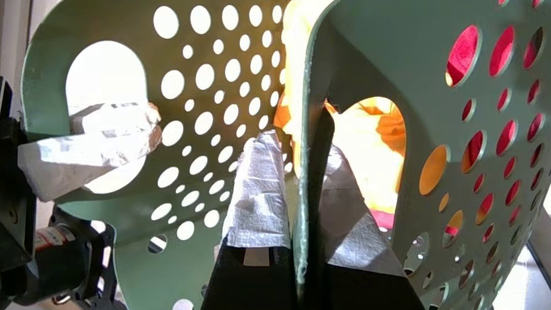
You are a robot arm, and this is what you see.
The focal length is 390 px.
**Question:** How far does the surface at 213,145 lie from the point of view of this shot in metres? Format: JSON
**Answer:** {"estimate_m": 0.285}

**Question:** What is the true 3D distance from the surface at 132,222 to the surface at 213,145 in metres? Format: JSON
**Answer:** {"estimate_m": 0.079}

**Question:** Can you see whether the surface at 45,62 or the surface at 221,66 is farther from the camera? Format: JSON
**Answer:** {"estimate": "surface at 221,66"}

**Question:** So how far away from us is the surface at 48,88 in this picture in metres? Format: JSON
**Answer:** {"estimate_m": 0.207}

